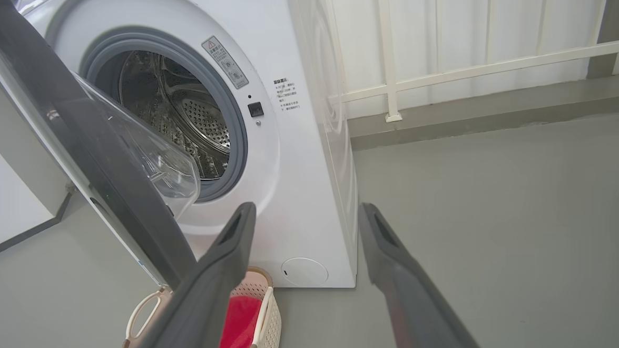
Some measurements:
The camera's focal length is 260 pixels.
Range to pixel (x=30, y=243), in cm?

117.1

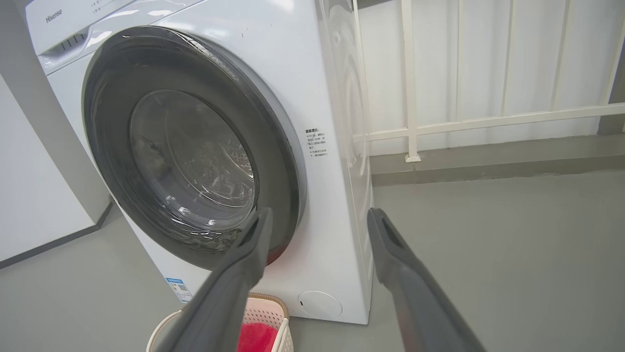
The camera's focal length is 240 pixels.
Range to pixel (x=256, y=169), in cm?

38.4

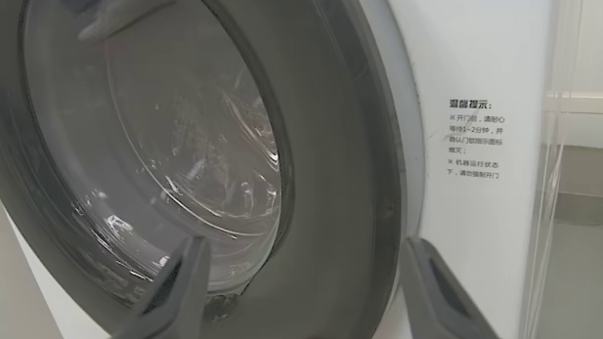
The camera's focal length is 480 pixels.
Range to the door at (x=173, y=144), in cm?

42.4

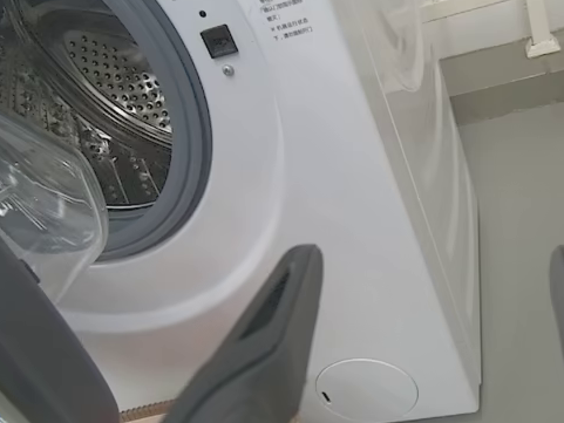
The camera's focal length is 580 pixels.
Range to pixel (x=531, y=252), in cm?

71.7

